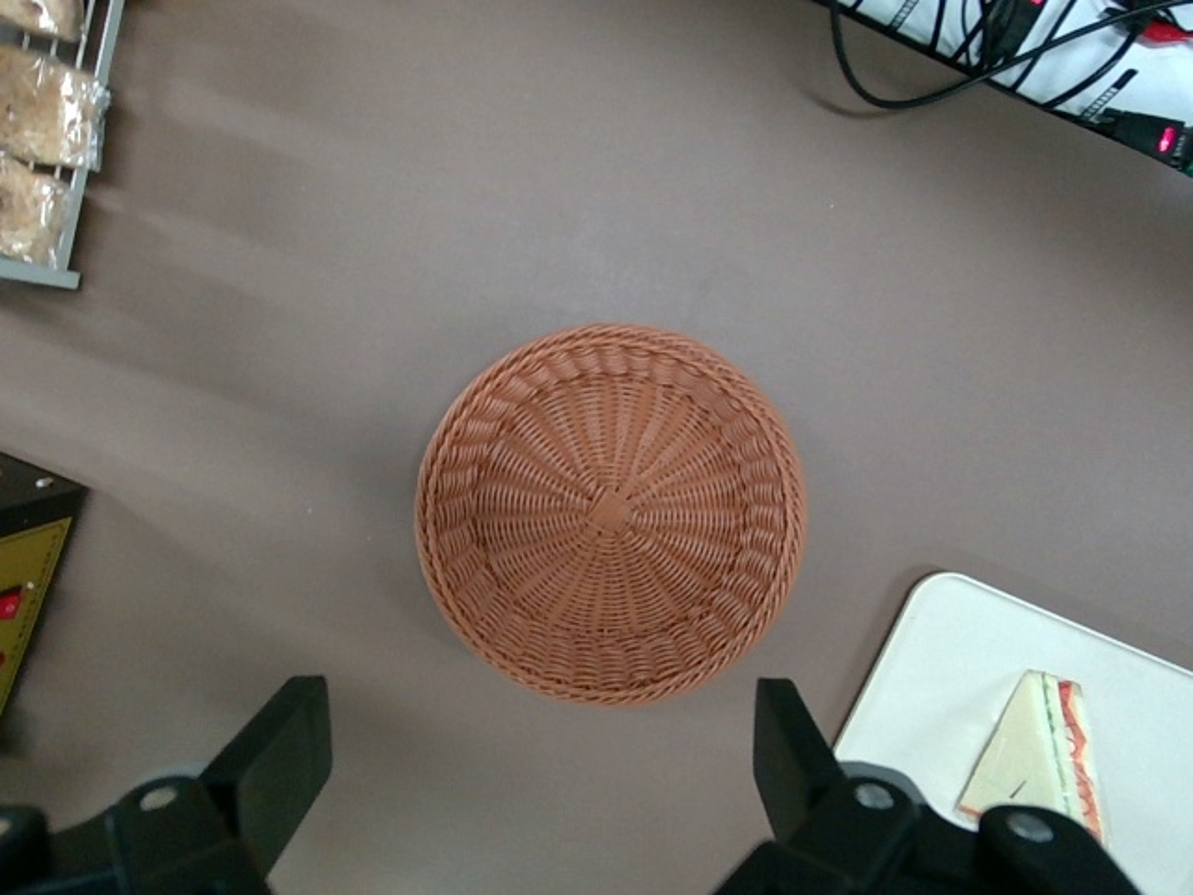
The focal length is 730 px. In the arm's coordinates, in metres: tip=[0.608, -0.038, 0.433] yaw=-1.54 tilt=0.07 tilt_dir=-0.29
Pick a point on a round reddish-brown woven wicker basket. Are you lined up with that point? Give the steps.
Round reddish-brown woven wicker basket: at (610, 485)
Spot straight below the gripper: (572, 470)
Error right in the picture ≈ 0.031 m
Error up in the picture ≈ -0.013 m
Picture right, in the arm's axes = (cos(yaw), sin(yaw)) = (cos(-1.54), sin(-1.54)) = (0.031, -1.000)
Picture up, in the arm's axes = (-sin(yaw), cos(yaw)) = (1.000, 0.031)
Move = error right × picture right + error up × picture up = 0.031 × (0.031, -1.000) + (-0.013) × (1.000, 0.031) = (-0.012, -0.031) m
Goal = tip + move = (0.608, -0.038) + (-0.012, -0.031) = (0.596, -0.069) m
Length of the move = √((-0.012)² + (-0.031)²) = 0.033 m
Lined up (within 0.02 m)? 0.033 ≥ 0.02, so no
